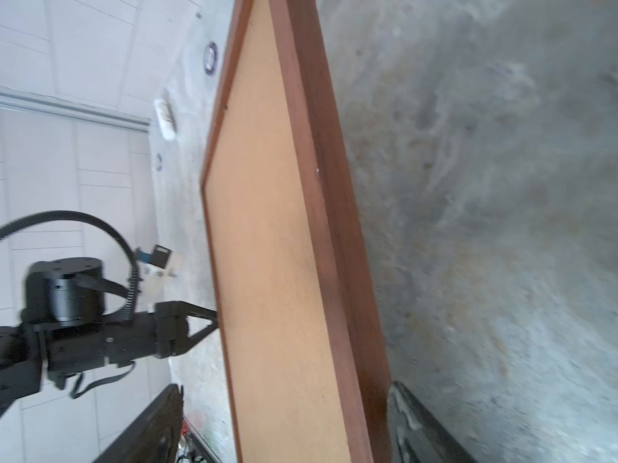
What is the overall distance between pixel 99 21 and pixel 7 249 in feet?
1.701

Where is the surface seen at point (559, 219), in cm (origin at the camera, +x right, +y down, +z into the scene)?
(11.6, -0.5, 13.6)

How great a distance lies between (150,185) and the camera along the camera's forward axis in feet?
2.520

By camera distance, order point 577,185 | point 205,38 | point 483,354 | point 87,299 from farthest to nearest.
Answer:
point 205,38
point 87,299
point 483,354
point 577,185

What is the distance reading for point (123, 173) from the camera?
728mm

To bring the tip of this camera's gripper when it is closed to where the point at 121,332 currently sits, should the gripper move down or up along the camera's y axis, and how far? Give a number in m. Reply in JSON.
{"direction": "down", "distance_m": 0.060}

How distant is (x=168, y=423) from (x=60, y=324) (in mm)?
300

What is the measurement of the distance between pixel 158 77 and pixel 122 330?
551 mm

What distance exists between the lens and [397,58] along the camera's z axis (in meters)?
0.191

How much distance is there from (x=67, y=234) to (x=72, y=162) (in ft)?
0.614

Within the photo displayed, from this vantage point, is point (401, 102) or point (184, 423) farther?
point (184, 423)

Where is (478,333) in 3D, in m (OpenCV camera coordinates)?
(0.097, 0.055, 0.157)

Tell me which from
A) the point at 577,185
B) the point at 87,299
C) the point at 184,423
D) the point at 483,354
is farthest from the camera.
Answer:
the point at 184,423

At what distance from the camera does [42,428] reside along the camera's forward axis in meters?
0.512

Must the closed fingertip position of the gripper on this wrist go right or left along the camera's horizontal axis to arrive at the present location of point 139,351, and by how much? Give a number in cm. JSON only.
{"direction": "left", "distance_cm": 20.6}

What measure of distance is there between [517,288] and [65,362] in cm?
41.5

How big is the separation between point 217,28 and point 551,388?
1.681ft

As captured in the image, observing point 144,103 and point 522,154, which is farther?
point 144,103

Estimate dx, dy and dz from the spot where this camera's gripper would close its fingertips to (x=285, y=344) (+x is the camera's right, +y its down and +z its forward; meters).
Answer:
(-0.004, 0.011, 0.069)

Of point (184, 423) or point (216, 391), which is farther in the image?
point (184, 423)

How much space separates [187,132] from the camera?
1.656 feet

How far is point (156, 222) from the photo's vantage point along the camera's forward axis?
29.81 inches

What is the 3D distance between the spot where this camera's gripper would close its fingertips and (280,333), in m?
0.075

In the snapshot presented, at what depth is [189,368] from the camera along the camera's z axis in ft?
1.794

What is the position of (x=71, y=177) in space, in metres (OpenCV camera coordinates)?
(-0.643, -0.139, 0.647)

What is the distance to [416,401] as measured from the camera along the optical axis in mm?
78

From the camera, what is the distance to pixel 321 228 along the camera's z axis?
3.81 inches
